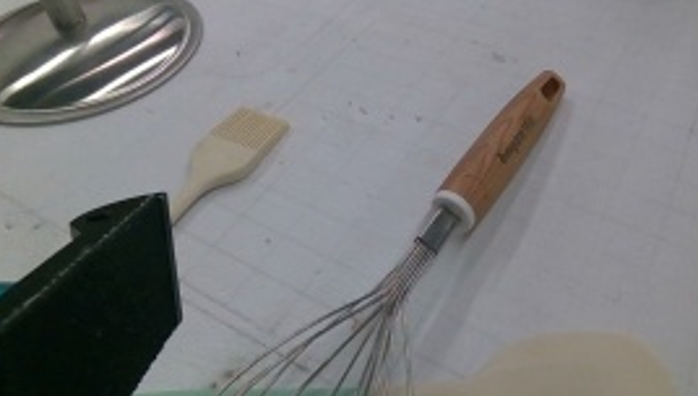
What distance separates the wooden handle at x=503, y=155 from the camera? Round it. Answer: about 24 cm
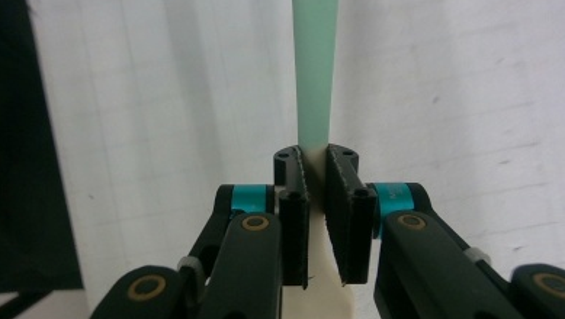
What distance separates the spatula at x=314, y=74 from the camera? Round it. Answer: about 8 cm
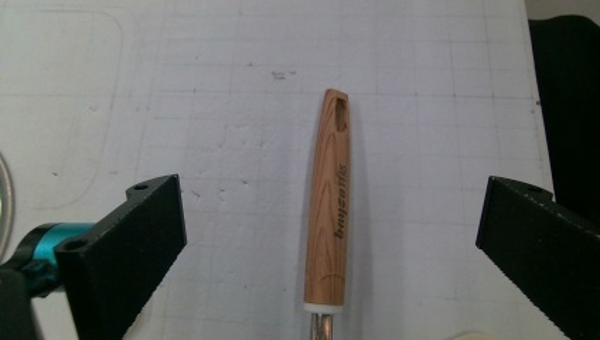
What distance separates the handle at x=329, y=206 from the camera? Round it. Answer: about 16 cm
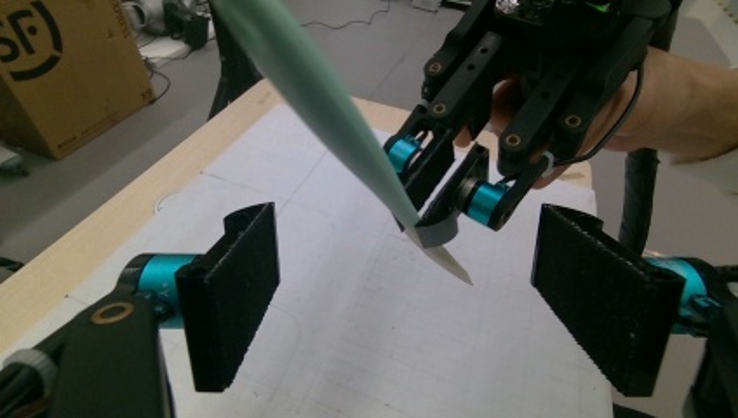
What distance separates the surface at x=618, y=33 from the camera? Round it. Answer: about 14 cm
